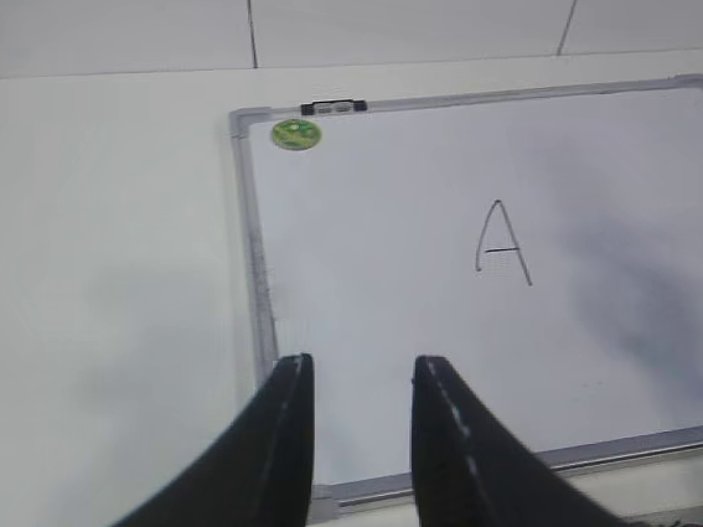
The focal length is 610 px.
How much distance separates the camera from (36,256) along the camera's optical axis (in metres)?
0.55

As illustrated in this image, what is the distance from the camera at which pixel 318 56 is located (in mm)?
751

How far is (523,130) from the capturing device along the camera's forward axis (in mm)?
684

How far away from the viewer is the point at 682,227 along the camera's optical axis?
23.50 inches

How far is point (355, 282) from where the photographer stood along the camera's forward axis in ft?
1.77

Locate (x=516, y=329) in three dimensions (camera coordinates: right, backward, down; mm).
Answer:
(138, -514, 55)

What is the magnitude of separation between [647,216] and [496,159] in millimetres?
158

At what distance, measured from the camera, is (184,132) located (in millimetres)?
665

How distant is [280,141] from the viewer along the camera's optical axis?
2.157 ft

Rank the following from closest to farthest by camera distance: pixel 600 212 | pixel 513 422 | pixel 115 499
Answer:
pixel 115 499 < pixel 513 422 < pixel 600 212

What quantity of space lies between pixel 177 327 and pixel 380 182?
0.817ft

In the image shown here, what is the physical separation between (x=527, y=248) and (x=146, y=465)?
37.1 cm

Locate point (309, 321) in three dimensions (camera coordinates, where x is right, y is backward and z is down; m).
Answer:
(-0.035, -0.512, 0.049)

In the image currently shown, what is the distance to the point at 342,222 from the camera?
23.05 inches

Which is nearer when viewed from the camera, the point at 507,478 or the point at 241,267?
the point at 507,478

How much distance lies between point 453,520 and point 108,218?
558mm

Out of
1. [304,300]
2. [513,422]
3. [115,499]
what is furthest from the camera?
[304,300]

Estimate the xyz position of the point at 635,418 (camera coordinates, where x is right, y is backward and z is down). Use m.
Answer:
(0.214, -0.467, 0.116)

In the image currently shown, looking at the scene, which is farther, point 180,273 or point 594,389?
point 180,273

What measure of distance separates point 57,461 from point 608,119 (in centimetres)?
64.5

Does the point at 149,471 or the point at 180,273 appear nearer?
the point at 149,471

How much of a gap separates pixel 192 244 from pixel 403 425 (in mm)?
254

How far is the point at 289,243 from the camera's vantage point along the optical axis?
0.57 metres
